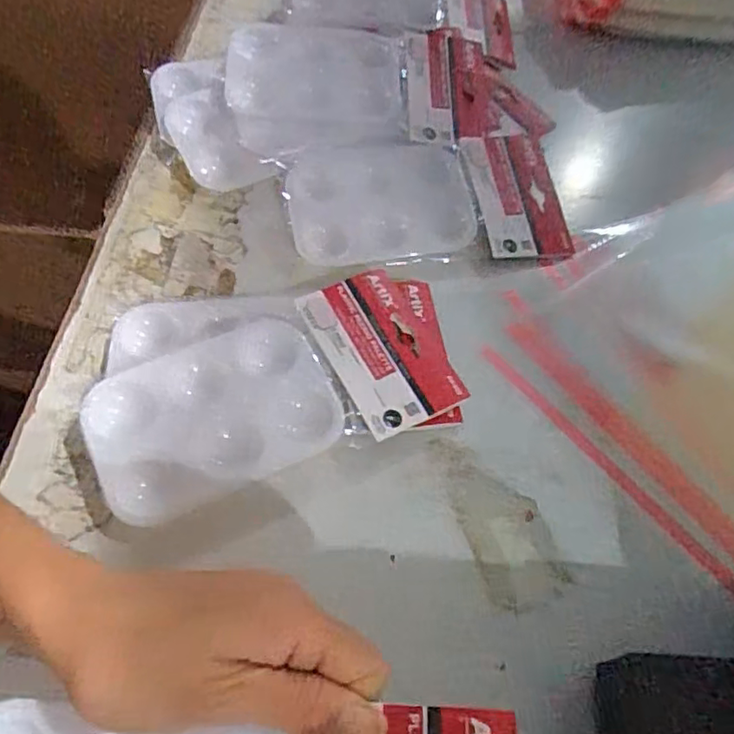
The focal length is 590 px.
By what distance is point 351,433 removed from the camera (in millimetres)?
316

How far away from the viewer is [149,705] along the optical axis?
181mm

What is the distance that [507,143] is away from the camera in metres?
0.44

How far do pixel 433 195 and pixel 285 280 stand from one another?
0.379 ft

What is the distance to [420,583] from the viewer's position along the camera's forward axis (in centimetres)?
29.6

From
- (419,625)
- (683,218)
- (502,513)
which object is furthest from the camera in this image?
(683,218)

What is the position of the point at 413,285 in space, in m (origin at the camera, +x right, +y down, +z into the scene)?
(0.030, -0.052, 0.379)

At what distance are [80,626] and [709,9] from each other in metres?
0.64

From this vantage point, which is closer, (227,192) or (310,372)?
(310,372)

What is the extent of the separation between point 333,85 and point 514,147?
139 mm

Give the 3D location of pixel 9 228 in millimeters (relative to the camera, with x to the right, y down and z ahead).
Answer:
(-238, -92, 394)

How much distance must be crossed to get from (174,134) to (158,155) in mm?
20

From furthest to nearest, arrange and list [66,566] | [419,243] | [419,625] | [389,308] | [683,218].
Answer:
[683,218] → [419,243] → [389,308] → [419,625] → [66,566]

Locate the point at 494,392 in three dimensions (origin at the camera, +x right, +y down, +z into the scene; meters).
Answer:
(0.076, 0.015, 0.354)

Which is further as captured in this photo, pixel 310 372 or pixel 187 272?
pixel 187 272

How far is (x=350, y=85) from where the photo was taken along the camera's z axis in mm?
427

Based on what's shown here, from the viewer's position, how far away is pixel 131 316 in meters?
0.35

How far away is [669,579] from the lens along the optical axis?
0.30m

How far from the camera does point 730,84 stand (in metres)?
0.55

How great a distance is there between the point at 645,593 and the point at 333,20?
436mm

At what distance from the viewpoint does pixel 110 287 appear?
376 millimetres

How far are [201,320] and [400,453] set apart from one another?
140 millimetres
